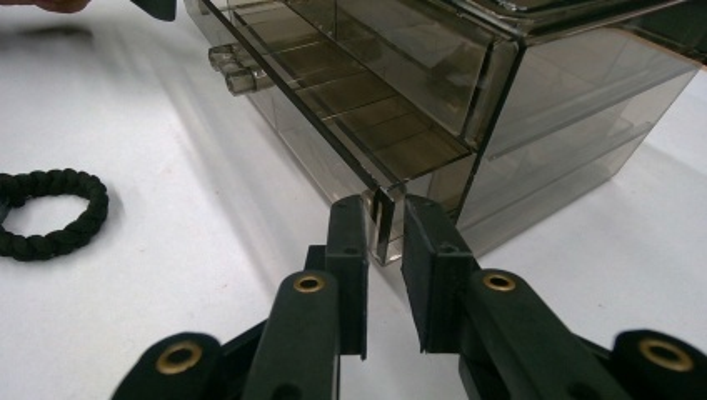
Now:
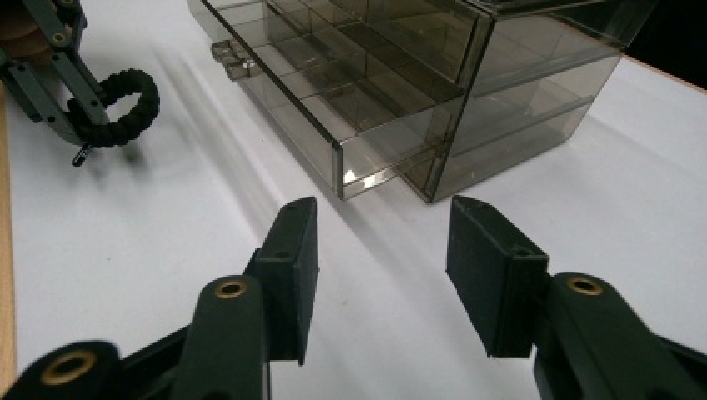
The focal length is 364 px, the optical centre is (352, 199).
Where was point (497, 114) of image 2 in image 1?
[524, 169]
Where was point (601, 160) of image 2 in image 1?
[660, 204]
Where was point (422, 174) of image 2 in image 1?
hidden
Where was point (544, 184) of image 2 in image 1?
[586, 243]
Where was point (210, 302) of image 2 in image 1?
on the gripper
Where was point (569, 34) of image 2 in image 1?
[635, 49]
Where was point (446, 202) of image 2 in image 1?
hidden
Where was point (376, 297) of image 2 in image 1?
out of view
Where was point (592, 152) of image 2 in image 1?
[647, 192]
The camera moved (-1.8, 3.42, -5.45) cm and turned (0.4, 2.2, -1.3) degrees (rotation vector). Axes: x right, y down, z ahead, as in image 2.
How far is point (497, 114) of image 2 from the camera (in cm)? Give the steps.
In image 1: (524, 169)
Lens distortion: small
Corrected for the turn = (524, 169) rotated by (-0.4, -2.2, 1.3) degrees = (508, 176)
Disparity in y = 176 - 114 = 62 px
Pixels from centre = 176 - 199 = -23 px
Depth = (focal length × move down - pixels from centre × move ahead) / disparity = (364 × 3.42 - (-23) × (-5.45)) / 62 = (1244.88 - 125.35) / 62 = 1119.53 / 62 = 18.1 cm
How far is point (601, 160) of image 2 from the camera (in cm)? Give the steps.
In image 1: (660, 204)
Lens distortion: small
Corrected for the turn = (660, 204) rotated by (-0.4, -2.2, 1.3) degrees = (637, 213)
Disparity in y = 213 - 160 = 53 px
Pixels from centre = 213 - 199 = 14 px
Depth = (focal length × move down - pixels from centre × move ahead) / disparity = (364 × 3.42 - 14 × (-5.45)) / 53 = (1244.88 - (-76.3)) / 53 = 1321.18 / 53 = 24.9 cm
